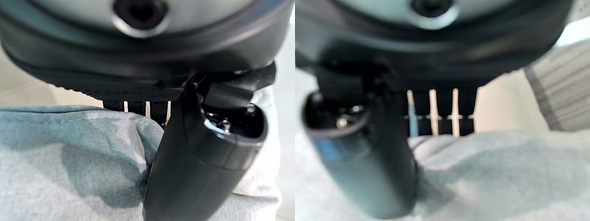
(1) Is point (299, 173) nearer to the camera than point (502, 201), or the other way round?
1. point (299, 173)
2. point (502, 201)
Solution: 2. point (502, 201)
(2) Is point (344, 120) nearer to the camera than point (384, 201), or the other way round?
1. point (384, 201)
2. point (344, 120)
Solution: 2. point (344, 120)
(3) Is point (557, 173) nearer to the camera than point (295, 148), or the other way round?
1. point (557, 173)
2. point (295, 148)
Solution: 1. point (557, 173)
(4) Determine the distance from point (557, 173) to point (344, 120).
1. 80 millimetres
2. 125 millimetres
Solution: 2. 125 millimetres
